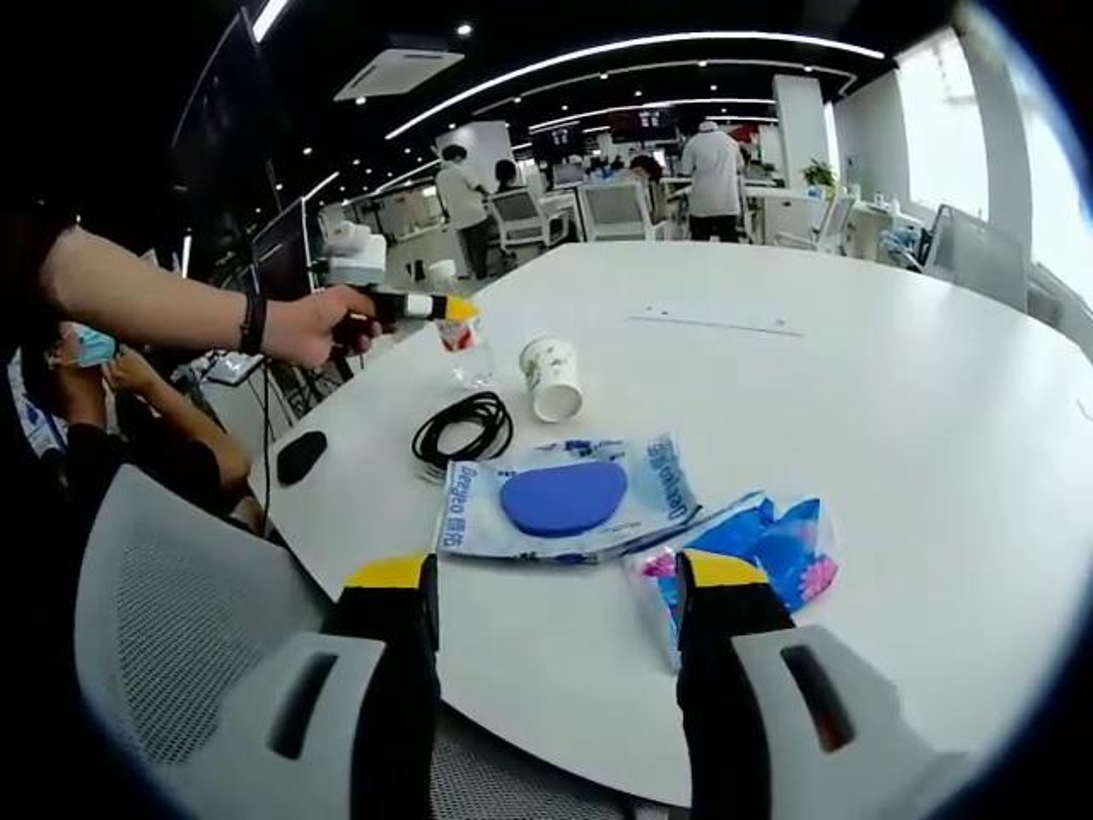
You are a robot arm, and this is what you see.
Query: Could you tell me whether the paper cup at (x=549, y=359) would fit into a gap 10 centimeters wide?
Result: yes
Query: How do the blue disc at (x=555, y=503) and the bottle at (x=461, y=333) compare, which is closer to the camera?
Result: the blue disc
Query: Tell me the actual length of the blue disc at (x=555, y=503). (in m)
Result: around 0.100 meters
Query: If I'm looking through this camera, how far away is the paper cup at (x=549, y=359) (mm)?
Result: around 385 millimeters
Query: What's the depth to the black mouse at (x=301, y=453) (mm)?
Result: around 419 millimeters
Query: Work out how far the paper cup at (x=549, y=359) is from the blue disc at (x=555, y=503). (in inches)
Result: around 6.3 inches
